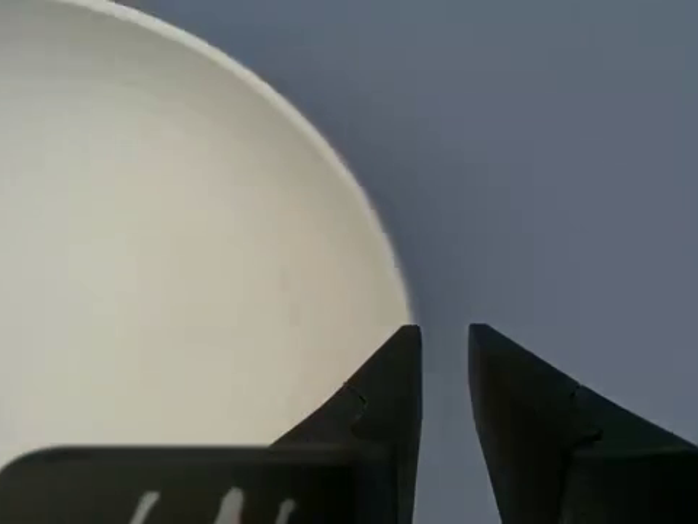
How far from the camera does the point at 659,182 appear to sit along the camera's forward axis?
0.468 ft

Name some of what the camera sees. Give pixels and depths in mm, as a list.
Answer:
- white plate (134, 248): 150 mm

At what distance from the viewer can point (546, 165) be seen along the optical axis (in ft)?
0.463

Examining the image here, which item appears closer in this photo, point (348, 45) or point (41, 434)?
point (348, 45)

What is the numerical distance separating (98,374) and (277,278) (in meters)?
0.066

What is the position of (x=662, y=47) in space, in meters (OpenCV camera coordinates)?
(0.097, -0.067, 0.136)

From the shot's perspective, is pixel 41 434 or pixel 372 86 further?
pixel 41 434

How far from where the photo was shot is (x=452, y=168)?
141mm

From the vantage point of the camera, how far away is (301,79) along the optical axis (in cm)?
13.6

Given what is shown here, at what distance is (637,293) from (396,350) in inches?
4.21

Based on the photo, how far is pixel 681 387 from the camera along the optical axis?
0.154 meters

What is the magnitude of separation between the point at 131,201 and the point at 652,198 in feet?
0.533

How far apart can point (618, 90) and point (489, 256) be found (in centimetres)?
6.5

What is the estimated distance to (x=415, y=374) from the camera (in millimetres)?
79

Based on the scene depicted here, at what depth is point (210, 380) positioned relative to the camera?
15.6 cm

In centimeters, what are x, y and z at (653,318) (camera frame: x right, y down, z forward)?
(10.3, 1.9, 14.9)

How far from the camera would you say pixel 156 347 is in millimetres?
155
